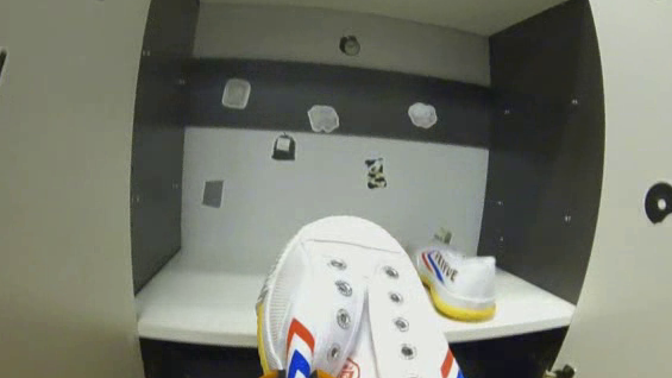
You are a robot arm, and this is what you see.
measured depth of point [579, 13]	13.0 inches
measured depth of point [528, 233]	17.7 inches
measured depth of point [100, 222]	8.1 inches
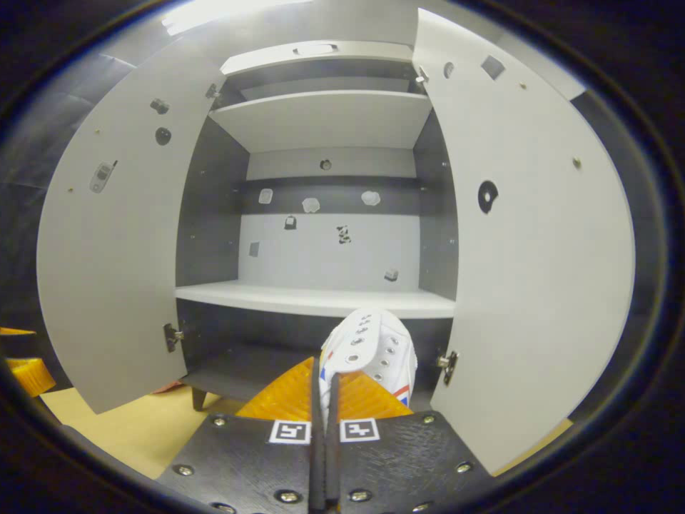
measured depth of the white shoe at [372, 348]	5.1 inches
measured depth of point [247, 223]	23.7 inches
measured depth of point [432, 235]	18.2 inches
